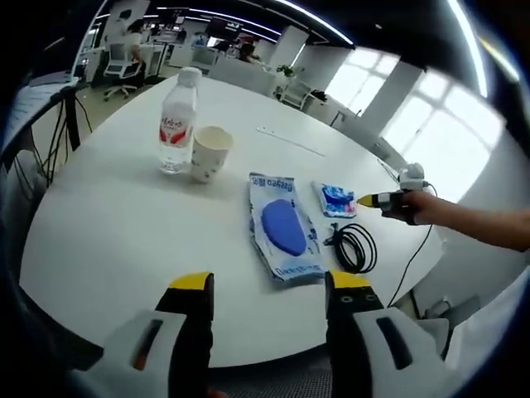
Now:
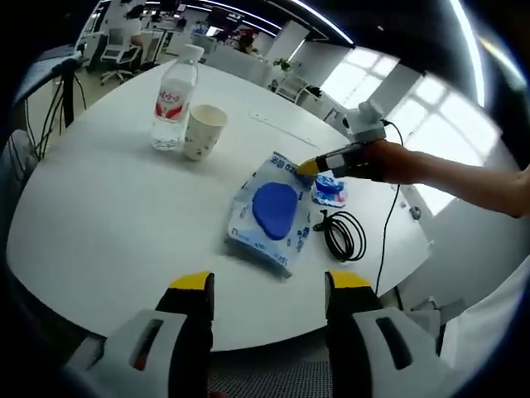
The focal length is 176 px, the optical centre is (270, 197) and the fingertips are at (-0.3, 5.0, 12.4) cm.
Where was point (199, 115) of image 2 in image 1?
[203, 140]
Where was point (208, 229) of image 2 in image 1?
[220, 249]
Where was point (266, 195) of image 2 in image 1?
[274, 212]
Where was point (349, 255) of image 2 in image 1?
[360, 267]
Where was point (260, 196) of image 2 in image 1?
[269, 213]
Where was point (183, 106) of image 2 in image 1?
[187, 131]
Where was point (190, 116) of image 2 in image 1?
[194, 140]
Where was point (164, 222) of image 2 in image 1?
[177, 246]
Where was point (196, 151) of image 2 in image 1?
[204, 174]
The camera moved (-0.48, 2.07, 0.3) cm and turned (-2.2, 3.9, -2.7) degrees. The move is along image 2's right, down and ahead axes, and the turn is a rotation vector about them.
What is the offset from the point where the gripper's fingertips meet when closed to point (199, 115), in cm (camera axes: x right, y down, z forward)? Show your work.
In image 1: (203, 140)
Lens distortion: too large to triangulate
Depth by eye ≈ 24.1 cm
Right of the camera ≈ -11.4 cm
Down from the camera ≈ -13.1 cm
Offset = (right, down, depth) - fingertips = (-11.4, -13.1, 24.1) - (-0.3, 5.0, 12.4) = (-11.1, -18.1, 11.7) cm
Would closing now pinch that exact spot? no
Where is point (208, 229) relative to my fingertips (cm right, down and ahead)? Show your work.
In image 1: (220, 249)
Lens distortion: too large to triangulate
Depth by eye ≈ 21.4 cm
Right of the camera ≈ -8.0 cm
Down from the camera ≈ 4.0 cm
Offset = (right, down, depth) - fingertips = (-8.0, 4.0, 21.4) - (-0.3, 5.0, 12.4) = (-7.7, -1.0, 9.0) cm
Would closing now pinch that exact spot? no
